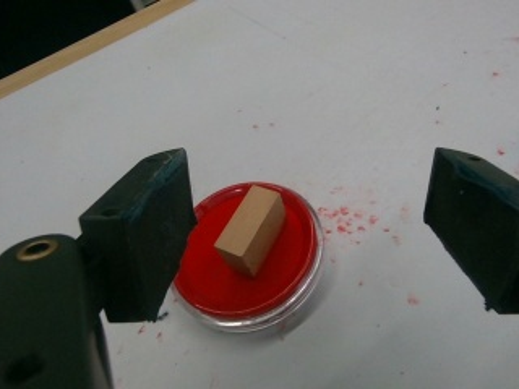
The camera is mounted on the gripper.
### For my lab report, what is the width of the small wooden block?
2.3 cm

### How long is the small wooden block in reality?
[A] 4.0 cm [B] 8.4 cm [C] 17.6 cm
[A] 4.0 cm

